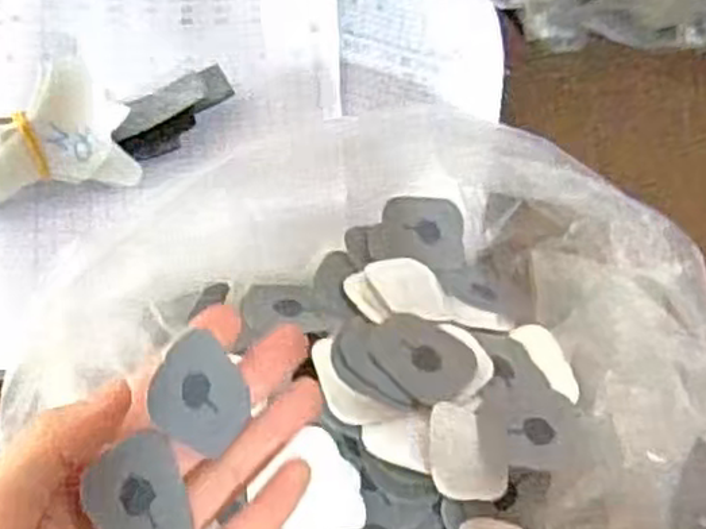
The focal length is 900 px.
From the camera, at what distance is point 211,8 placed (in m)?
0.47

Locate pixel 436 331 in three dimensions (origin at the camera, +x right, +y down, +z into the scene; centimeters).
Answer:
(3.1, 2.6, 35.6)

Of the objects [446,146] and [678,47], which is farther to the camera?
[678,47]

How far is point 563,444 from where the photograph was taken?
1.114 ft

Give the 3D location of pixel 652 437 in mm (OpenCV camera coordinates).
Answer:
(98, 58, 318)

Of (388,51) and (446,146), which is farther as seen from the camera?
(388,51)

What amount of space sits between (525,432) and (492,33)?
0.23m

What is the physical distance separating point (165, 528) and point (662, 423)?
6.76 inches

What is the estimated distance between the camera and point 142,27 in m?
0.45

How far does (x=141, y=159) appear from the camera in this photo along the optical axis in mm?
416

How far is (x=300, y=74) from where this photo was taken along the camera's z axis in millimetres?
455

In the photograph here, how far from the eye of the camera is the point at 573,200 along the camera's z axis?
0.39 metres

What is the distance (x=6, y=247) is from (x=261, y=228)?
11.7cm

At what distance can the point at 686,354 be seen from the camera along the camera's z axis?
35.9 cm

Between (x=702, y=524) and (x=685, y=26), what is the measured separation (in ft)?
0.85

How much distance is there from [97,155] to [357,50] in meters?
0.15

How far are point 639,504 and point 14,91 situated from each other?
32.8 centimetres

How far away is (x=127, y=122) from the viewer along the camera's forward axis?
408 millimetres

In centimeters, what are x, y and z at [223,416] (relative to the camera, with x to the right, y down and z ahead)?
(-4.2, 4.9, 28.4)

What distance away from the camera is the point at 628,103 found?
0.50m
